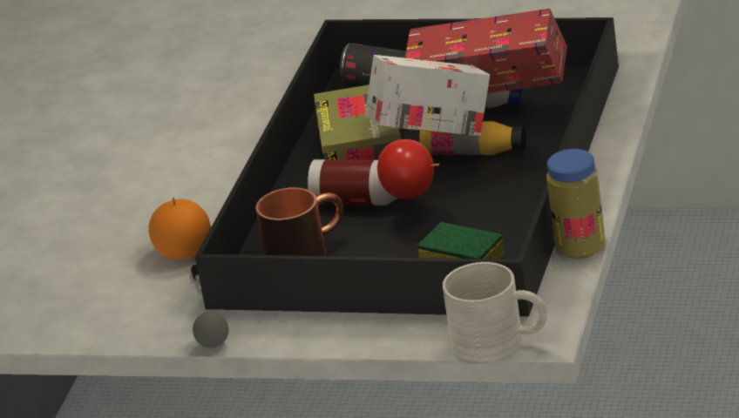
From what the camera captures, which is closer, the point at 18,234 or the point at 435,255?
the point at 435,255

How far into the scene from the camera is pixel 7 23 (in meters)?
4.16

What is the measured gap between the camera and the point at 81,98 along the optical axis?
3.92m

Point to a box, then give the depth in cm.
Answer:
(498, 48), 357.6 cm

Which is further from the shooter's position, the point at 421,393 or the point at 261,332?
the point at 421,393

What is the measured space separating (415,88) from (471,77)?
0.07 m

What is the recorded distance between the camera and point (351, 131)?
3.61 meters

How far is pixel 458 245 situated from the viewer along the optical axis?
3.38 metres

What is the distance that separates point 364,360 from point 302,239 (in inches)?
8.87

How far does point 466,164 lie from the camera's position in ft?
11.86

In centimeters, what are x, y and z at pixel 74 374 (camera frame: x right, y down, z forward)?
(-35.2, 19.7, 337.8)

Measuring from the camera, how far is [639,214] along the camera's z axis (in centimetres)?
502.1

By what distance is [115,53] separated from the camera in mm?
4030

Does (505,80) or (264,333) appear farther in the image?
(505,80)

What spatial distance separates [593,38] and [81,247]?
74.2 cm

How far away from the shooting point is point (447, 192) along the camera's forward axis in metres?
3.56

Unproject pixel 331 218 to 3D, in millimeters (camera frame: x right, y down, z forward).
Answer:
(-47, 11, 3547)

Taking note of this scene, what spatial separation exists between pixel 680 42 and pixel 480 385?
2.307ft
